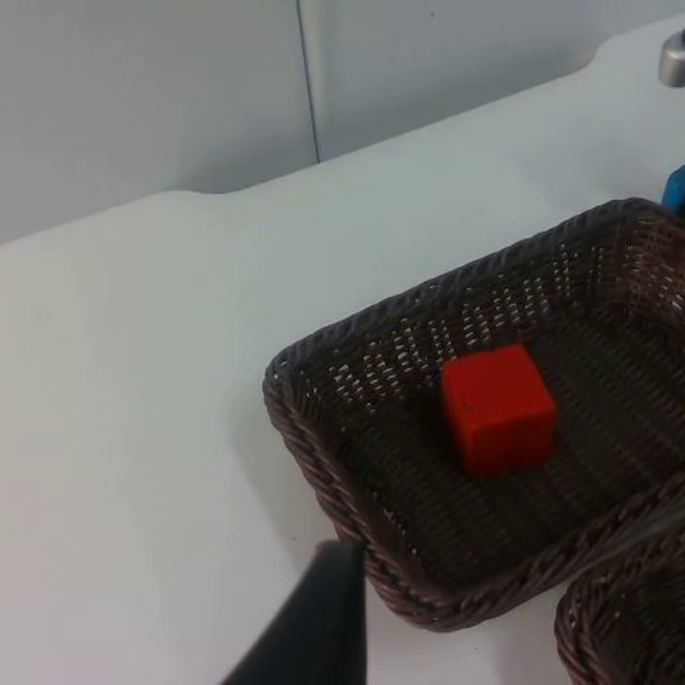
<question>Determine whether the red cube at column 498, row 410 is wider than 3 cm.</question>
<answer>yes</answer>
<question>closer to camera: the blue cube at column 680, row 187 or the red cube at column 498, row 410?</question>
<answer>red cube</answer>
